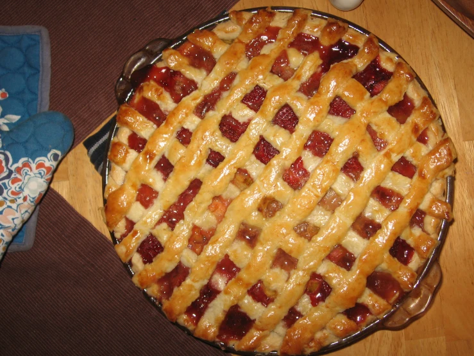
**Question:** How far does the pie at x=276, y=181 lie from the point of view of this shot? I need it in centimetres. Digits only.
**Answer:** 33.3

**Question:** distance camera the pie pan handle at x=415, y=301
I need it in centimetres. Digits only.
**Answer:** 35.6

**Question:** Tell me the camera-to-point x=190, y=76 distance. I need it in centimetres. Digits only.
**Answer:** 35.5

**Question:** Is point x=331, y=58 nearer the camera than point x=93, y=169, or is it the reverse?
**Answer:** point x=331, y=58

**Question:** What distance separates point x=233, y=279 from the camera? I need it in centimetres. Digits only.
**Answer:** 34.2

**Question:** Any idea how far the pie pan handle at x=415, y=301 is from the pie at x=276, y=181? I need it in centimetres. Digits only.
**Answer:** 13.7

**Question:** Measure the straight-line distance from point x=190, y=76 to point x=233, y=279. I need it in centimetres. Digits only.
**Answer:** 14.9

